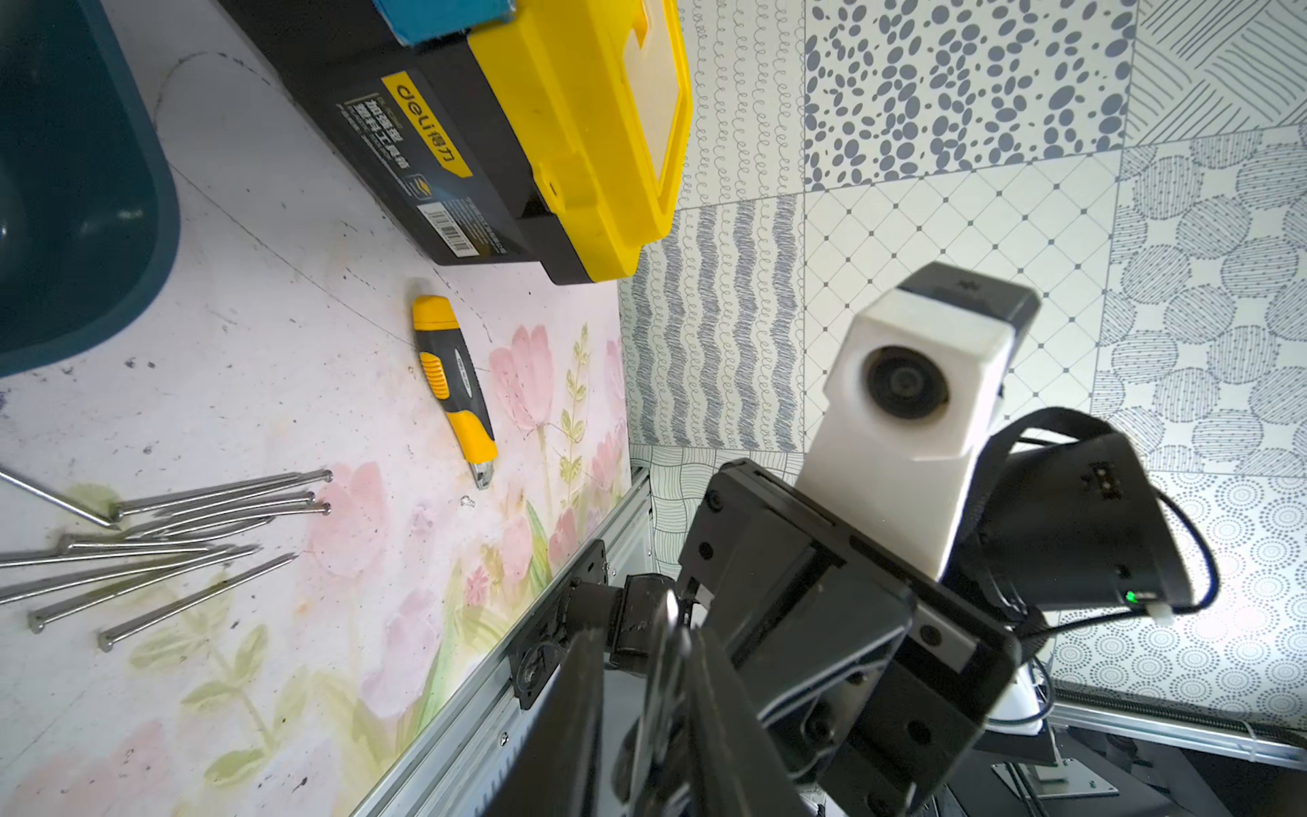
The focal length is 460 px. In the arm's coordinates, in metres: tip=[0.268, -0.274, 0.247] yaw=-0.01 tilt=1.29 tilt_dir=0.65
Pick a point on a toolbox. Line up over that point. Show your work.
Toolbox: pixel (565, 105)
Spot straight below the gripper: (76, 576)
Offset right in the image ≈ 0.067 m
Offset up in the image ≈ 0.192 m
Image right, in the arm's axes = (cos(yaw), sin(yaw)) = (cos(-0.01), sin(-0.01)) = (1.000, -0.010)
Image up, in the arm's axes = (-sin(yaw), cos(yaw)) = (0.010, 1.000)
Move = offset right * image right + offset up * image up = 0.067 * (1.000, -0.010) + 0.192 * (0.010, 1.000) = (0.069, 0.191) m
New position = tip + move = (0.268, -0.274) + (0.069, 0.191) = (0.337, -0.083) m
Length of the move = sqrt(0.069^2 + 0.191^2) = 0.203 m
Already lined up (within 0.02 m)? 0.203 >= 0.02, so no
